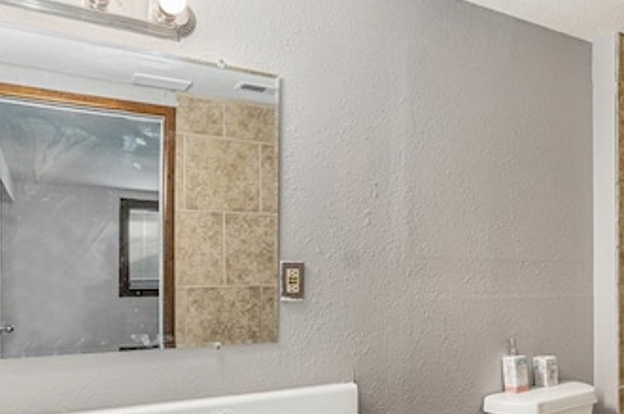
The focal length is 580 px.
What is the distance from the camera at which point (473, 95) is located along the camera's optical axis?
2.06 metres

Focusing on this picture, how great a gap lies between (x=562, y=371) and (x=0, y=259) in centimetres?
186

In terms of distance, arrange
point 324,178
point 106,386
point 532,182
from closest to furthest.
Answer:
point 106,386 → point 324,178 → point 532,182

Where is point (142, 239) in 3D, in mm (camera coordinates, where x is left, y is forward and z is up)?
(415, 1575, -89)

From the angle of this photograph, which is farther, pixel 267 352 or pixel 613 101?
pixel 613 101

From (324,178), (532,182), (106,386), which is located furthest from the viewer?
(532,182)

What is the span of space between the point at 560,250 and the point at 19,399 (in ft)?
5.98

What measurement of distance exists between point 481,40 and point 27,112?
56.6 inches

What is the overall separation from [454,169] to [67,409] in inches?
53.0

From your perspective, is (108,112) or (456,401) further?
(456,401)

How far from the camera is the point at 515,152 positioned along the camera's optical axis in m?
2.12

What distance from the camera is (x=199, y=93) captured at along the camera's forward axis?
169cm

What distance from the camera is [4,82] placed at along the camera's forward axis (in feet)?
4.98

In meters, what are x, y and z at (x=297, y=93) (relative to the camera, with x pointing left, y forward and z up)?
(0.03, 1.79, 0.33)

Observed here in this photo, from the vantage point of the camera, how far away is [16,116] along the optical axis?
151cm

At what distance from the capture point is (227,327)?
1638mm

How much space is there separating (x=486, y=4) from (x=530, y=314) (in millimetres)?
1146

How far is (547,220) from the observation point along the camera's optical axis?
216cm

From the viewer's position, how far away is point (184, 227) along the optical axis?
1622 millimetres

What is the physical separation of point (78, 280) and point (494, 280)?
1317 mm

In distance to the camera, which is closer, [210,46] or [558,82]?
[210,46]

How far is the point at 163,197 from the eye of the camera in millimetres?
1612

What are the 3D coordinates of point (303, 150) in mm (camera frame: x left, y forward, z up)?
(14, 1777, 161)
